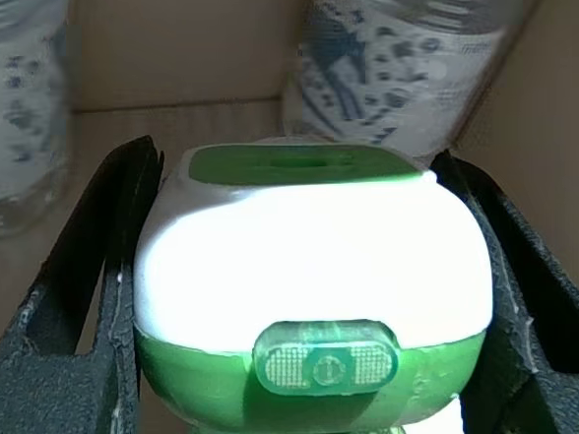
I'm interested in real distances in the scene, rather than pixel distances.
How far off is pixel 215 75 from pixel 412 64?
86 mm

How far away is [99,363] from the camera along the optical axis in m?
0.075

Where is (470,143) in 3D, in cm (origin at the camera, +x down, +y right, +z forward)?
(-3.4, 8.2, 29.4)

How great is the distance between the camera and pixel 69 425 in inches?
2.68

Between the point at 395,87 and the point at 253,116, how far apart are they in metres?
0.077

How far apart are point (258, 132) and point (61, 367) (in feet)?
0.683

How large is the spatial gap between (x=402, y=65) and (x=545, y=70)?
0.070m

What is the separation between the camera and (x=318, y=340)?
0.079 m

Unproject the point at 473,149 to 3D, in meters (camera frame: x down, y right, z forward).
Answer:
(-0.031, 0.083, 0.293)

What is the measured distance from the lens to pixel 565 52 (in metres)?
0.240

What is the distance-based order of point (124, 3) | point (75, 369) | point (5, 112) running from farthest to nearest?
point (124, 3)
point (5, 112)
point (75, 369)

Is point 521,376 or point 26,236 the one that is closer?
point 521,376

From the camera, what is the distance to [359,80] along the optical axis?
225 millimetres

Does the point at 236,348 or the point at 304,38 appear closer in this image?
the point at 236,348

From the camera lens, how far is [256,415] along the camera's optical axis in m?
0.083

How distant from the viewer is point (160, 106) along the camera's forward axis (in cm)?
26.7

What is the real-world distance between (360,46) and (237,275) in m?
0.156

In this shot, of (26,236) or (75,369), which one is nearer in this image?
(75,369)

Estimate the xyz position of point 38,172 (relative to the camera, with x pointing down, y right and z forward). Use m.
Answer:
(-0.014, -0.078, 0.192)

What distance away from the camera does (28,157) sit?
18.2 cm

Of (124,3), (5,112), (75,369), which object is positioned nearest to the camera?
(75,369)

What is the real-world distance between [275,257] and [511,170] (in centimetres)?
21.6

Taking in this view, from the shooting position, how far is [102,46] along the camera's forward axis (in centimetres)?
23.0
